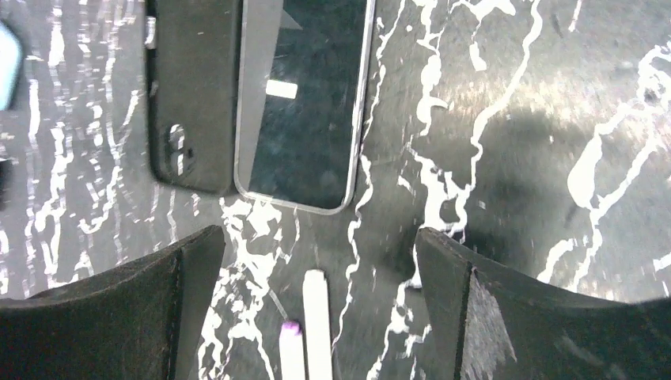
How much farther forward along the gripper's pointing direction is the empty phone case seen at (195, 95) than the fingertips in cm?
Approx. 10.2 cm.
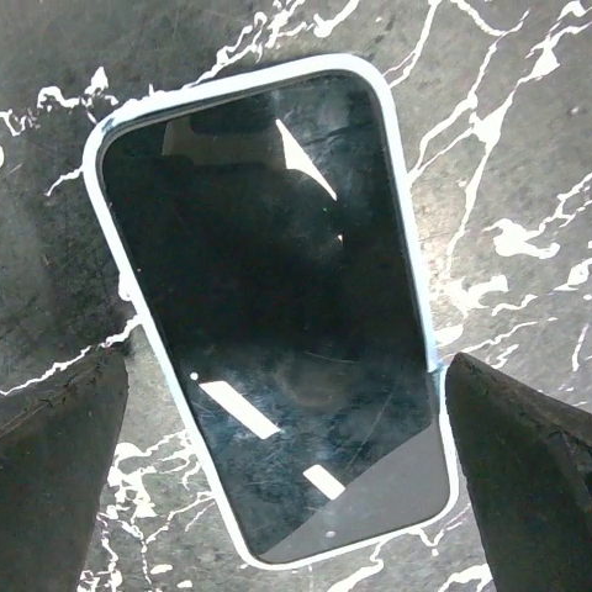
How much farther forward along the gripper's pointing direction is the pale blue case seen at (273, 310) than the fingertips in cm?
Approx. 0.9 cm.
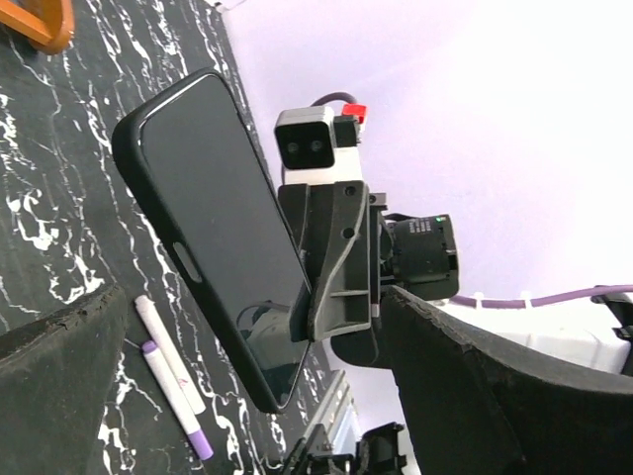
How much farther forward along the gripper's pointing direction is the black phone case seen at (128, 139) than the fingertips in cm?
Approx. 3.1 cm.
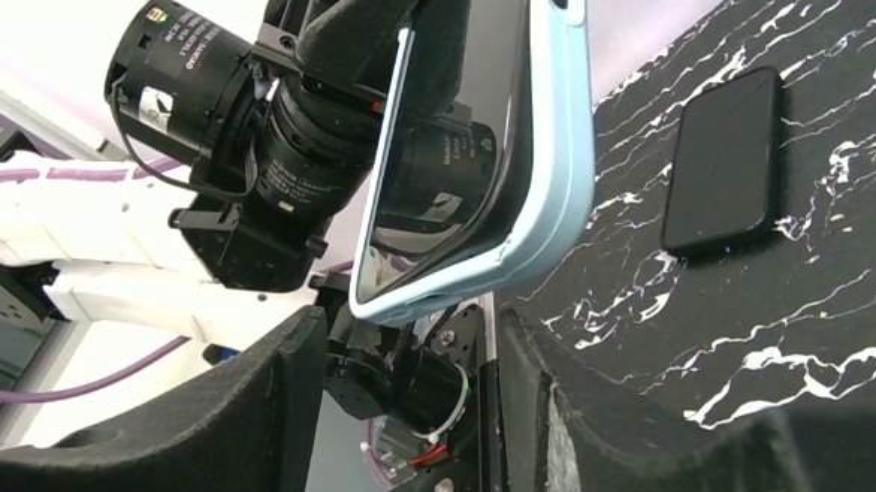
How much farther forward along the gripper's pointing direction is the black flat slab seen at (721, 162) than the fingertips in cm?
Approx. 24.0 cm.
